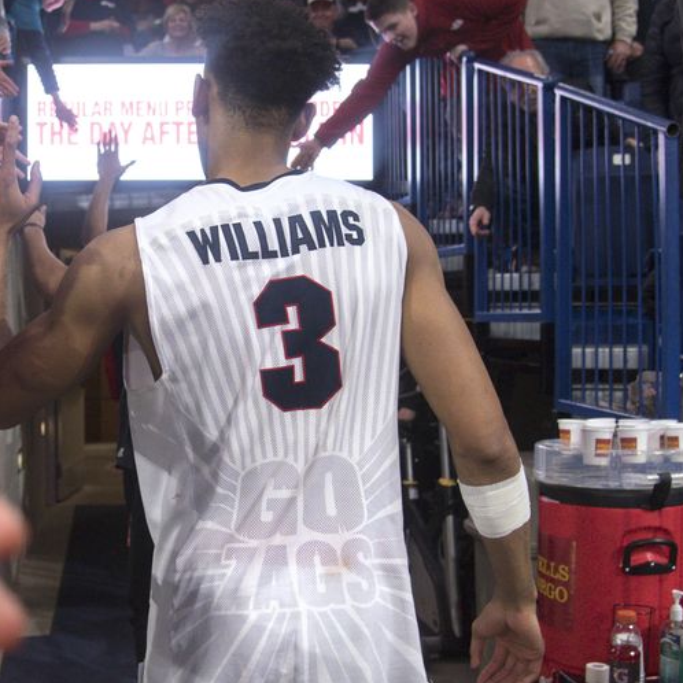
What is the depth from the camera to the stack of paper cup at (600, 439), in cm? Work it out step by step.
Edge pixels: (601, 417), (596, 466)
Physical size across the line of sight: about 15.5 cm
Apparent size = sqrt((601 - 596)^2 + (466 - 417)^2) = 49 px
Focal length: about 1220 px
Depth = focal length * physical size / apparent size = 1220 * 15.5 / 49 = 385.9 cm
